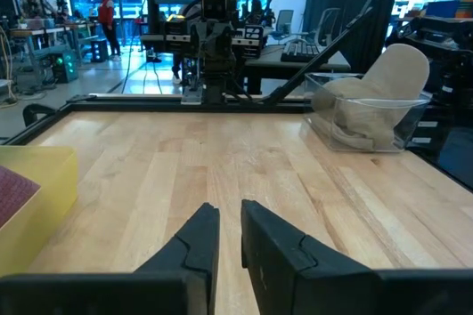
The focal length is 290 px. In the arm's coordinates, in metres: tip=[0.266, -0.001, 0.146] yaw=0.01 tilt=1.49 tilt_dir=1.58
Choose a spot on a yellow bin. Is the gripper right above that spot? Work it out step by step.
Yellow bin: at (46, 164)
Where the gripper would land: below the picture
Gap right in the picture ≈ -0.211 m
Gap up in the picture ≈ 0.243 m
Picture right, in the arm's axes = (cos(yaw), sin(yaw)) = (cos(0.01), sin(0.01)) = (1.000, 0.010)
Picture up, in the arm's axes = (-sin(yaw), cos(yaw)) = (-0.010, 1.000)
Move = gap right * picture right + gap up * picture up = -0.211 * (1.000, 0.010) + 0.243 * (-0.010, 1.000) = (-0.213, 0.241) m
New position = tip + move = (0.266, -0.001) + (-0.213, 0.241) = (0.053, 0.240) m
Length of the move = sqrt((-0.213)^2 + 0.241^2) = 0.322 m
Lined up (within 0.02 m)? 0.322 >= 0.02, so no
